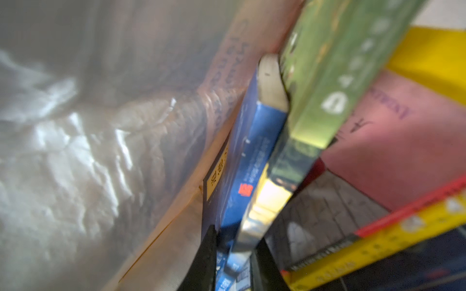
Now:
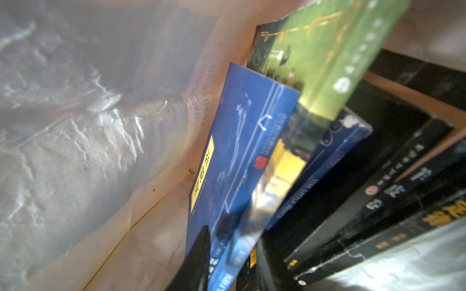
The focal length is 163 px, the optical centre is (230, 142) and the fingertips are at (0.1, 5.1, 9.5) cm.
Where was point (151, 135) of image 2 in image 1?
[147, 160]
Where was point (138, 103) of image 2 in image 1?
[126, 102]
